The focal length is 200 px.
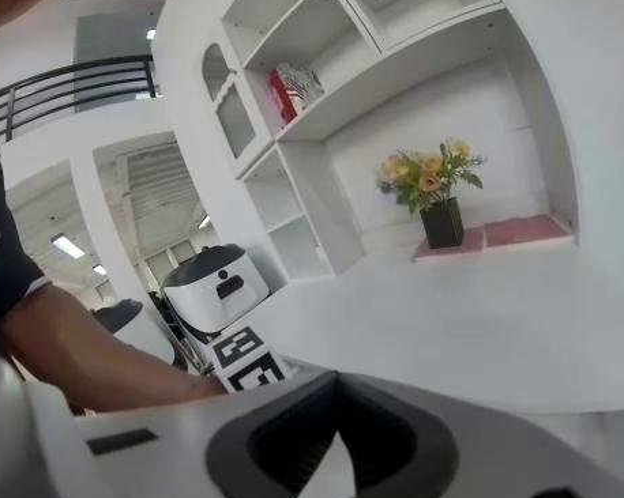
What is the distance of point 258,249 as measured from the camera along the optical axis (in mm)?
1455

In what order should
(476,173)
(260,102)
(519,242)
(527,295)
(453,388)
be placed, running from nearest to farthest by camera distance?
1. (453,388)
2. (527,295)
3. (519,242)
4. (476,173)
5. (260,102)

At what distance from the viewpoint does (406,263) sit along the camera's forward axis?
1.843ft

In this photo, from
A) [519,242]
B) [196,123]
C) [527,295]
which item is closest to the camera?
[527,295]

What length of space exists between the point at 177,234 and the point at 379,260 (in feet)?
19.64

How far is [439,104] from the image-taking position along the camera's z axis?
49.4 centimetres

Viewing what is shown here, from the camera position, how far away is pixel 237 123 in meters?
0.74

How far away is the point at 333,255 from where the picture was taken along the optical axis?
73.3 centimetres

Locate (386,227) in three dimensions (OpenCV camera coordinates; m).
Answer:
(0.284, -0.086, 0.762)

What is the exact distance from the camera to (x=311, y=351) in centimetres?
38.3

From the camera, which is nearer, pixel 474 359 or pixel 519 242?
pixel 474 359

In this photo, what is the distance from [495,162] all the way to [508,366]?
583mm

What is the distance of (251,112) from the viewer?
0.65 m

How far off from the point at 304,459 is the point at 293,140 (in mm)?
800

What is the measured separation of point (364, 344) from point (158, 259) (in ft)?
20.60

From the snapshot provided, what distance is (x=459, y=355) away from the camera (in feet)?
0.67

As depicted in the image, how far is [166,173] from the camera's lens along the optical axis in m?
2.80

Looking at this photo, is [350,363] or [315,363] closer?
[350,363]

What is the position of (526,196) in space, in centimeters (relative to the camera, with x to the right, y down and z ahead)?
(61.0, -17.8, 40.7)

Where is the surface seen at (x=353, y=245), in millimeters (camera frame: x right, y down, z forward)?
(167, -15, 823)

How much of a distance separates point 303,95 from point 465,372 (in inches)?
32.97

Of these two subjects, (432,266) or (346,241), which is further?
(346,241)

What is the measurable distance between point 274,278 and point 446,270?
3.974ft
